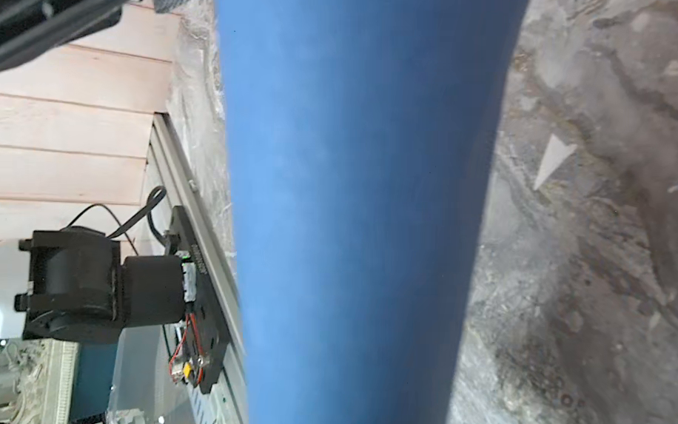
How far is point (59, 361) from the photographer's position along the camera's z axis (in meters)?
0.837

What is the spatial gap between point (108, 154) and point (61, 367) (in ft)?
1.159

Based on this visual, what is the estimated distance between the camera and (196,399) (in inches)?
19.85

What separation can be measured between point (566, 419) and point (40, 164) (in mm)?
741

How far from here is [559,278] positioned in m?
0.167

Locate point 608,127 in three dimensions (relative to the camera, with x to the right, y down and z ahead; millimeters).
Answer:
(83, -25, 151)

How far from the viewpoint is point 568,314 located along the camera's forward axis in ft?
0.540

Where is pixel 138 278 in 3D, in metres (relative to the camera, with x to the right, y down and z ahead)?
(-0.181, 0.054, 0.455)

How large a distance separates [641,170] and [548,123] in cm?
3.5

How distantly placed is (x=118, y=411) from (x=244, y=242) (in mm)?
946

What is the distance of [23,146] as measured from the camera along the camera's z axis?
0.677m

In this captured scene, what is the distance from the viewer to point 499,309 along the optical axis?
189mm

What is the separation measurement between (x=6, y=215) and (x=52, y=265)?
16.17 inches

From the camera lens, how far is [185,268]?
483 millimetres

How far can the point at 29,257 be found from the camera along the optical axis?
1.298 feet

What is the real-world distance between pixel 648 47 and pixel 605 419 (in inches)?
4.08

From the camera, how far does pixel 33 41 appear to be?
112 mm

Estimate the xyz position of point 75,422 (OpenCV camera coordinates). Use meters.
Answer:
(-0.462, 0.341, 0.906)
